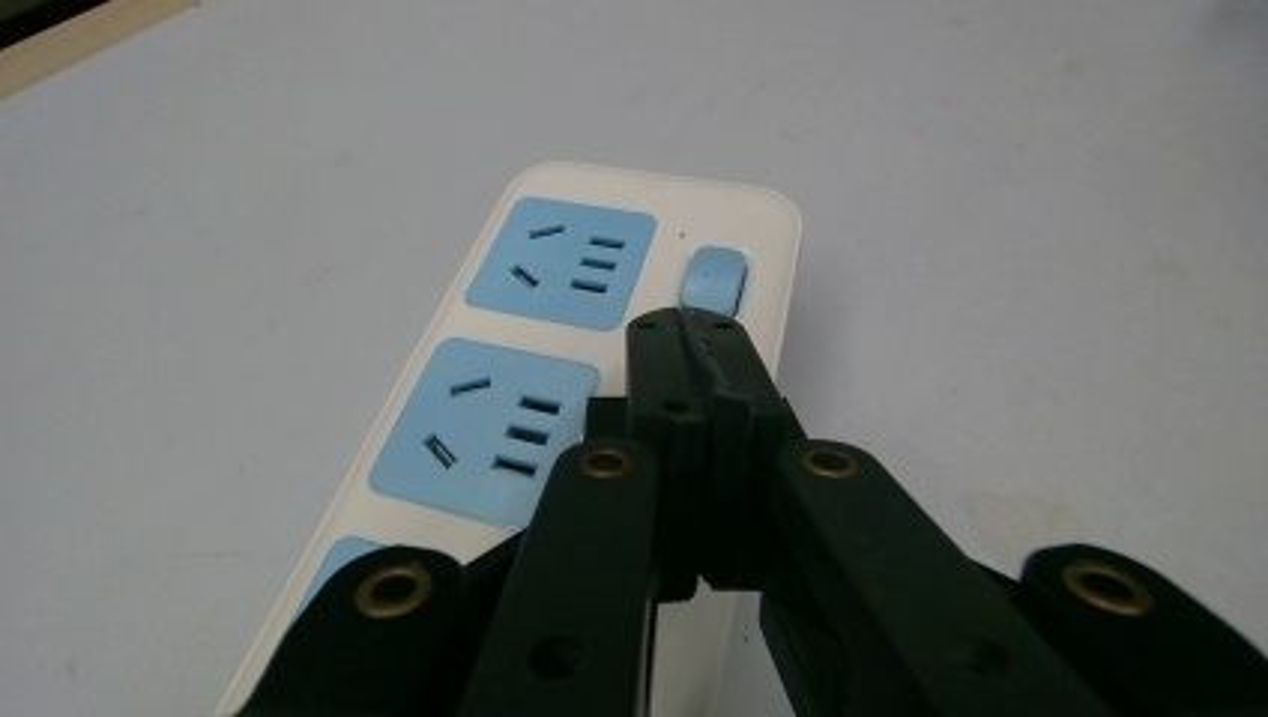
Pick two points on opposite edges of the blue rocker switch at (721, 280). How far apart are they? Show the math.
Actual span ≈ 1.2 cm
Opposite edges: (687, 273), (742, 285)
Span in pixels = √((742 − 687)² + (285 − 273)²) = 56 px
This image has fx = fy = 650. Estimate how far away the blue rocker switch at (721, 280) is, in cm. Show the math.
Depth = focal length × actual span / span in pixels = 650 × 1.2 / 56 = 13.9 cm
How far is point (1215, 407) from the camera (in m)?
0.14
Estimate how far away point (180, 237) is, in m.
0.20
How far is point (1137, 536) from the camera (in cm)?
12.6
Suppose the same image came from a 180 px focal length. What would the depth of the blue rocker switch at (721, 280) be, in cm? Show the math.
Depth = focal length × actual span / span in pixels = 180 × 1.2 / 56 = 3.9 cm
